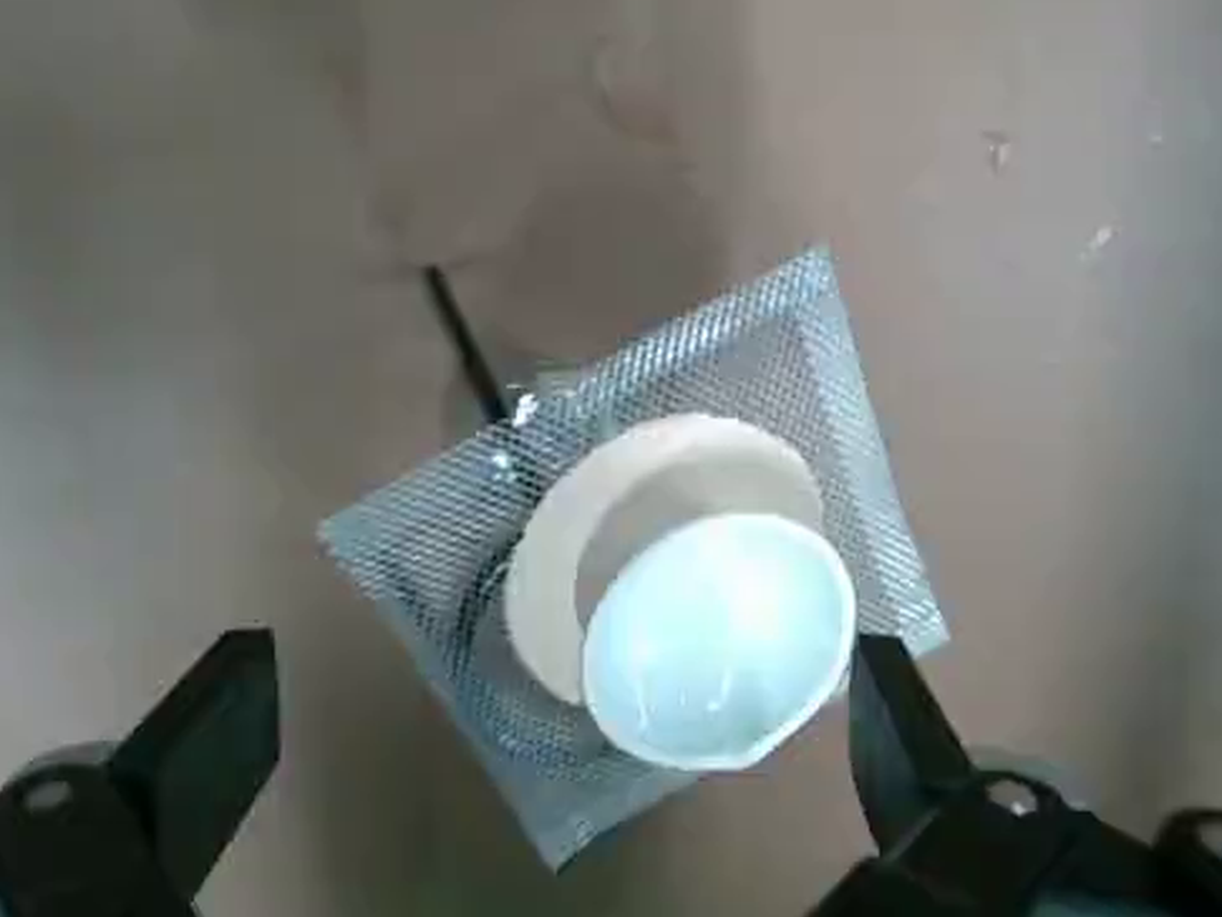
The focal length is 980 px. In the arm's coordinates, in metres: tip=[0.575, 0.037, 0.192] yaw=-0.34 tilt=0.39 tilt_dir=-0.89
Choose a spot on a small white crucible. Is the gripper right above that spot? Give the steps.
Small white crucible: pixel (714, 631)
Spot straight below the gripper: (488, 470)
Offset right in the picture ≈ 0.044 m
Offset up in the picture ≈ -0.035 m
Picture right, in the arm's axes = (cos(yaw), sin(yaw)) = (cos(-0.34), sin(-0.34)) = (0.943, -0.333)
Picture up, in the arm's axes = (-sin(yaw), cos(yaw)) = (0.333, 0.943)
Move = offset right × picture right + offset up × picture up = 0.044 × (0.943, -0.333) + (-0.035) × (0.333, 0.943) = (0.030, -0.048) m
Goal = tip + move = (0.575, 0.037) + (0.030, -0.048) = (0.605, -0.011) m
Length of the move = √(0.030² + (-0.048)²) = 0.057 m
Lined up (within 0.02 m)? 0.057 ≥ 0.02, so no
